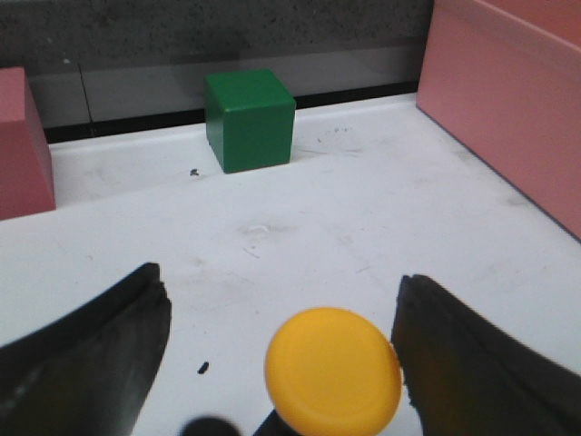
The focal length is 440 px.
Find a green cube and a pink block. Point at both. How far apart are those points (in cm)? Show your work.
Green cube: pixel (250, 119), depth ≈ 28.0 cm
Pink block: pixel (23, 146), depth ≈ 22.8 cm
Offset across the image ≈ 11.3 cm
Depth offset = 28.0 − 22.8 = 5.2 cm
Distance = √(offset across the image² + depth offset²) = √(11.3² + 5.2²) = 12.4 cm
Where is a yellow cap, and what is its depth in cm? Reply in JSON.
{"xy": [333, 382], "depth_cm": 11.8}
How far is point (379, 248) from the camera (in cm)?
26.2
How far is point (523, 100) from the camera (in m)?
0.29
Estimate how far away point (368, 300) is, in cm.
23.3
